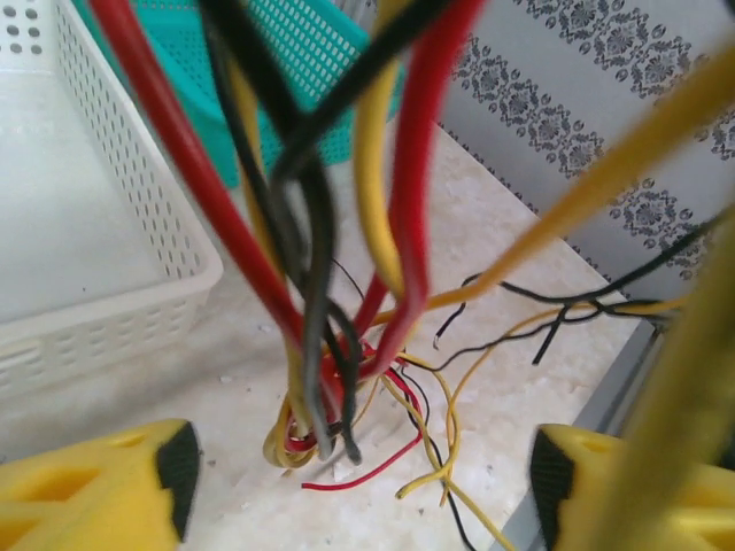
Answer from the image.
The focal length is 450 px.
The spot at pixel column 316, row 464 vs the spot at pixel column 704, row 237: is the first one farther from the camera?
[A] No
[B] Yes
[A] No
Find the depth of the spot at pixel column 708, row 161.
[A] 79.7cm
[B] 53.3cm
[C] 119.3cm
[B] 53.3cm
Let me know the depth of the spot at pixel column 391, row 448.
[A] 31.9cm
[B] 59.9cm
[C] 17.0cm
[A] 31.9cm
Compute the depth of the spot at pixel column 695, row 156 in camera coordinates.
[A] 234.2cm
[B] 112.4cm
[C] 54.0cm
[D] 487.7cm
[C] 54.0cm
